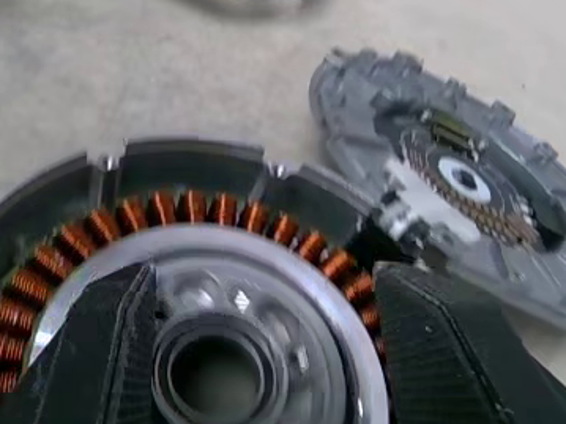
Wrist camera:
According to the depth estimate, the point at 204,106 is 6.6 in from the camera.
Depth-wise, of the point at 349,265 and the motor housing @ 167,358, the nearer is the motor housing @ 167,358.
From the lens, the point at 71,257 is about 4.2 in away.
